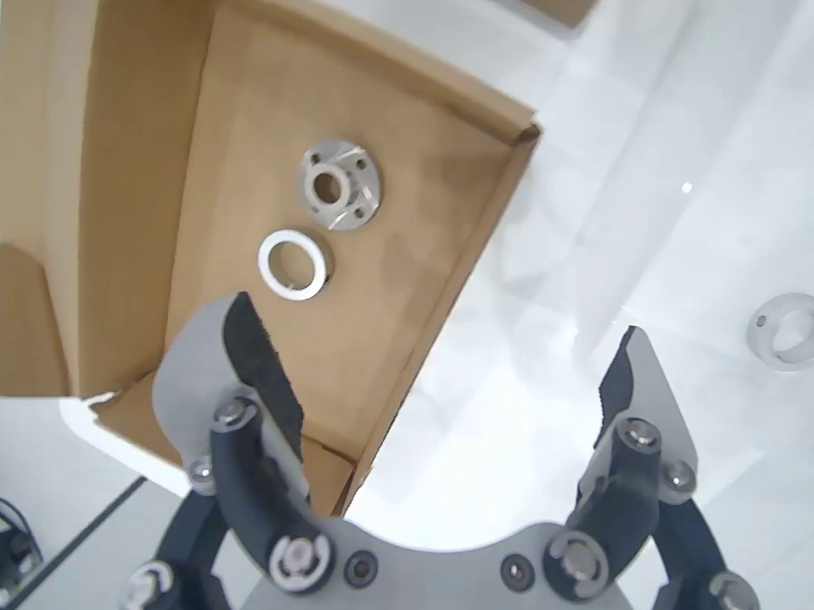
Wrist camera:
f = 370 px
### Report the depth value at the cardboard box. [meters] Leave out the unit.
0.225

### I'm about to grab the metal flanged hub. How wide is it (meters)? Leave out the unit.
0.047

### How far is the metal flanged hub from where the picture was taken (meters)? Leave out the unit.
0.216

